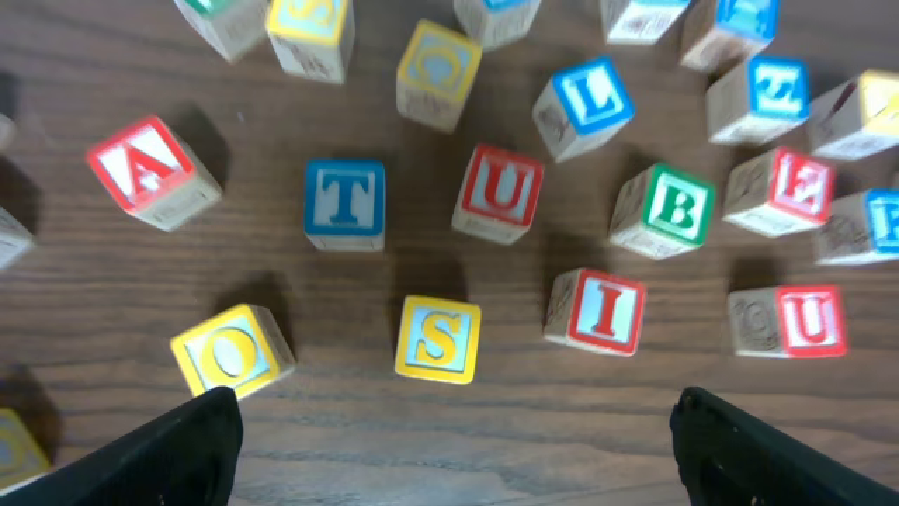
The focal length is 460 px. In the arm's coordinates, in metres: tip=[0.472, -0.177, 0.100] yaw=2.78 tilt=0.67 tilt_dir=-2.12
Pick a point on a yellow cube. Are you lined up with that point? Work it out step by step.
Yellow cube: pixel (232, 352)
Going straight down, the gripper lands at: (418, 385)
Gap right in the image ≈ -0.067 m
Gap up in the image ≈ 0.011 m
Image right, in the arm's axes = (cos(yaw), sin(yaw)) = (cos(2.78), sin(2.78)) = (-0.935, 0.354)
Image up, in the arm's axes = (-sin(yaw), cos(yaw)) = (-0.354, -0.935)
Move = gap right × image right + gap up × image up = -0.067 × (-0.935, 0.354) + 0.011 × (-0.354, -0.935) = (0.059, -0.034) m
Target = tip + move = (0.472, -0.177) + (0.059, -0.034) = (0.531, -0.211) m
Length of the move = √(0.059² + (-0.034)²) = 0.068 m
Lined up (within 0.02 m)? 0.068 ≥ 0.02, so no
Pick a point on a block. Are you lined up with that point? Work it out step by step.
Block: pixel (441, 322)
Going straight down, the gripper lands at: (418, 385)
Gap right in the image ≈ 0.008 m
Gap up in the image ≈ 0.023 m
Image right, in the arm's axes = (cos(yaw), sin(yaw)) = (cos(2.78), sin(2.78)) = (-0.935, 0.354)
Image up, in the arm's axes = (-sin(yaw), cos(yaw)) = (-0.354, -0.935)
Move = gap right × image right + gap up × image up = 0.008 × (-0.935, 0.354) + 0.023 × (-0.354, -0.935) = (-0.016, -0.019) m
Target = tip + move = (0.472, -0.177) + (-0.016, -0.019) = (0.456, -0.196) m
Length of the move = √((-0.016)² + (-0.019)²) = 0.025 m
Lined up (within 0.02 m)? 0.025 ≥ 0.02, so no
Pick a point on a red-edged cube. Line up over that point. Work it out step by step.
Red-edged cube: pixel (597, 301)
Going straight down, the gripper lands at: (418, 385)
Gap right in the image ≈ 0.071 m
Gap up in the image ≈ 0.032 m
Image right, in the arm's axes = (cos(yaw), sin(yaw)) = (cos(2.78), sin(2.78)) = (-0.935, 0.354)
Image up, in the arm's axes = (-sin(yaw), cos(yaw)) = (-0.354, -0.935)
Move = gap right × image right + gap up × image up = 0.071 × (-0.935, 0.354) + 0.032 × (-0.354, -0.935) = (-0.078, -0.005) m
Target = tip + move = (0.472, -0.177) + (-0.078, -0.005) = (0.394, -0.182) m
Length of the move = √((-0.078)² + (-0.005)²) = 0.078 m
Lined up before moving (within 0.02 m)? 0.078 ≥ 0.02, so no
